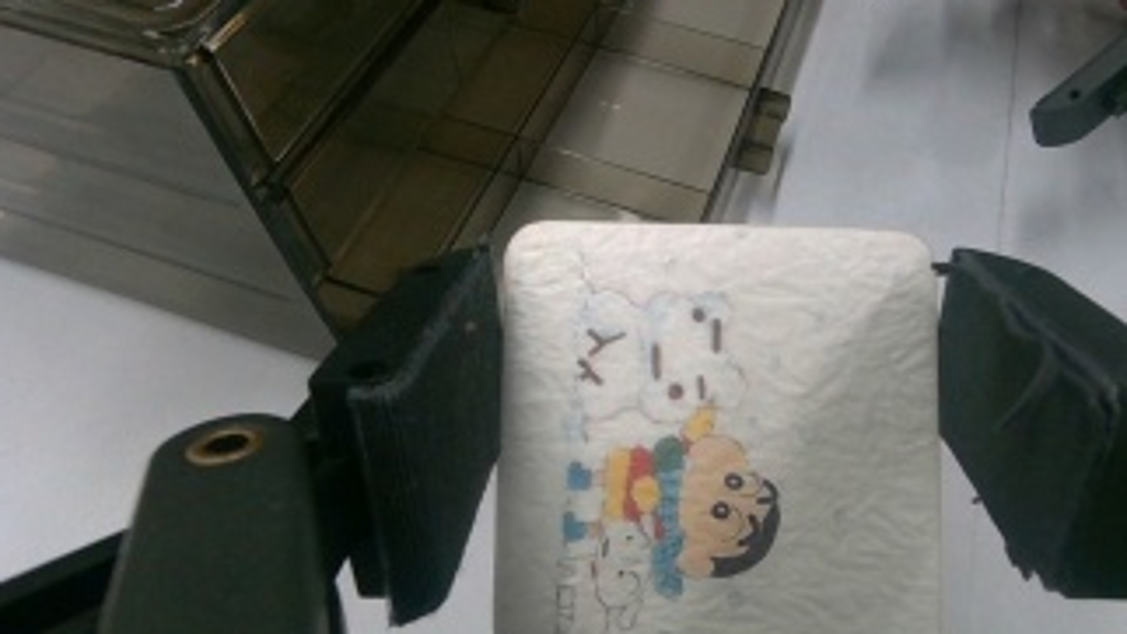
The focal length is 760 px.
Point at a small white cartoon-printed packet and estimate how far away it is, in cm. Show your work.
Location: (722, 502)
Edge pixels: (505, 444), (936, 444)
Size in the image = 936 - 505 = 431 px
True size ≈ 5.1 cm
Distance = focal length × true size / size in the image = 760 × 5.1 / 431 = 9.0 cm
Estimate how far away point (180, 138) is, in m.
0.14
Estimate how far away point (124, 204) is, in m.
0.17
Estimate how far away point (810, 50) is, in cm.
29.7
